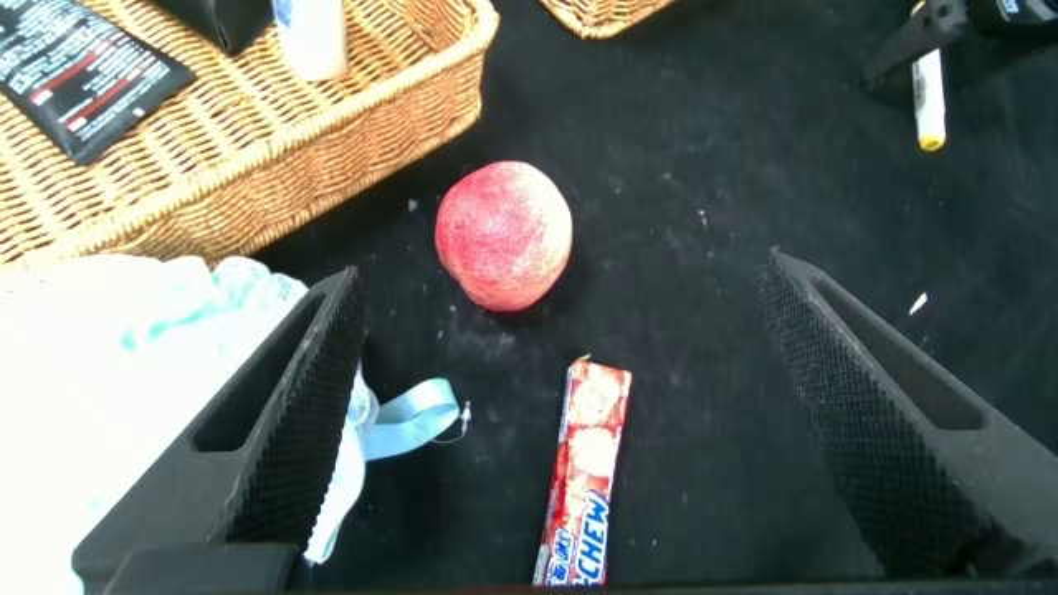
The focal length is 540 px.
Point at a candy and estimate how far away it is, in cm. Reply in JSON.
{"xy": [582, 480], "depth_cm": 24.3}
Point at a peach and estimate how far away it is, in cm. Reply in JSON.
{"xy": [503, 235], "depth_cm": 23.3}
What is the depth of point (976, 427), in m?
0.077
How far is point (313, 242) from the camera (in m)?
0.286
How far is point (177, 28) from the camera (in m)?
0.313
